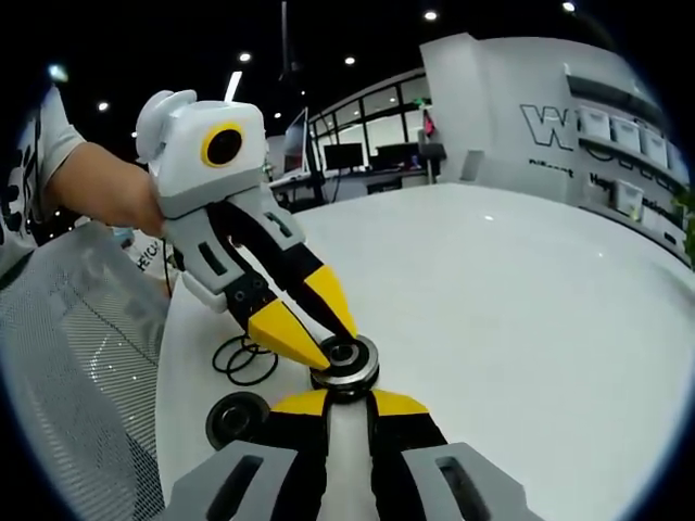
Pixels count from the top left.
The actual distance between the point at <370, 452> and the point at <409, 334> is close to 9.3cm.
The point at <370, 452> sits 9.0cm from the camera.
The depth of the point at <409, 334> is 16.5cm.
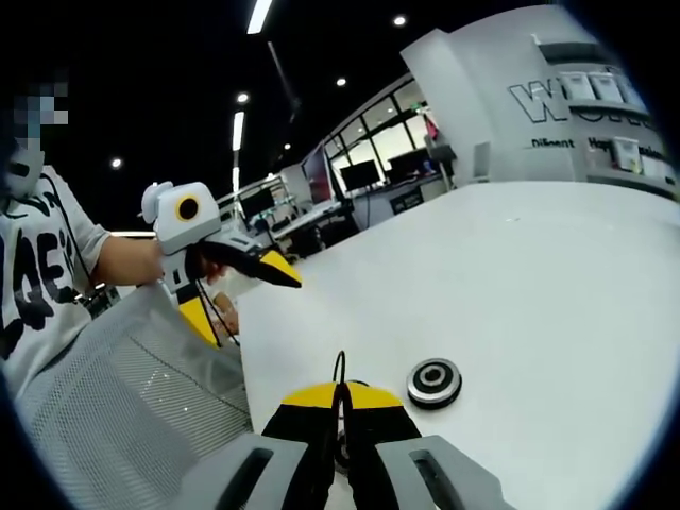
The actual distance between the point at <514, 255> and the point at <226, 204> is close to 439.9cm.
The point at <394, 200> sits 179.4cm from the camera.
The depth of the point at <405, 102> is 238.1cm.
